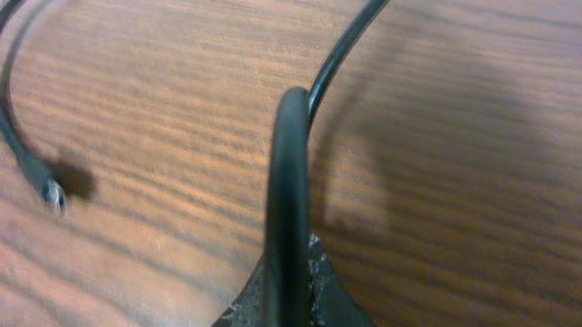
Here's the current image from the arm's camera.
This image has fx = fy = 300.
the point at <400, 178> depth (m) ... 0.111
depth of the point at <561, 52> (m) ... 0.128
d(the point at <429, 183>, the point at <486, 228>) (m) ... 0.024
